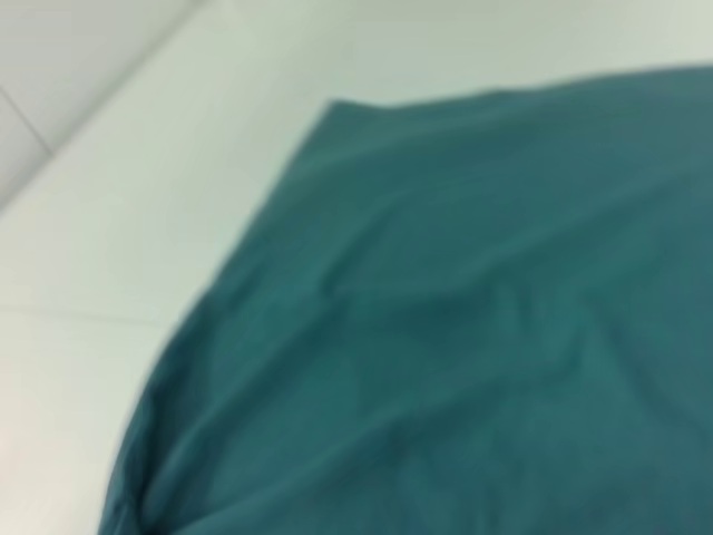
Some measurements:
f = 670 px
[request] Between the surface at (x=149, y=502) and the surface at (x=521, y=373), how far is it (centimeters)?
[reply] Roughly 21.3 cm.
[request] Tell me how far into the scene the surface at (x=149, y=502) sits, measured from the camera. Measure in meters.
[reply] Approximately 0.372 m.
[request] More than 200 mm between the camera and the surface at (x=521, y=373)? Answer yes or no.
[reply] Yes.
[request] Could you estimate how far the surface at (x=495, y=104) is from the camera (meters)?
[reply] The surface at (x=495, y=104) sits about 0.542 m away.
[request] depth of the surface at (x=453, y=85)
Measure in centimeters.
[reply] Maybe 60.9 cm.
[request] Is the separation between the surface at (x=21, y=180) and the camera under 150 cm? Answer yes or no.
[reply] Yes.
